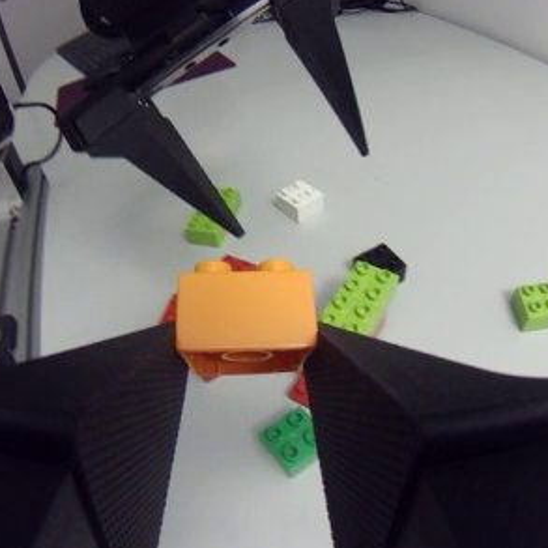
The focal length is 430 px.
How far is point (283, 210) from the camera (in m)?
0.410
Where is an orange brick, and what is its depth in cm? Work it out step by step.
Location: (245, 309)
Endpoints: (175, 323), (314, 308)
Size in the image = √((314 - 175)² + (323 - 308)²) = 140 px
Physical size ≈ 3.3 cm
Depth = focal length · physical size / size in the image = 430 · 3.3 / 140 = 10.1 cm
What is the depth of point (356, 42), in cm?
78.7
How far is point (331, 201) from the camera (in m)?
0.416
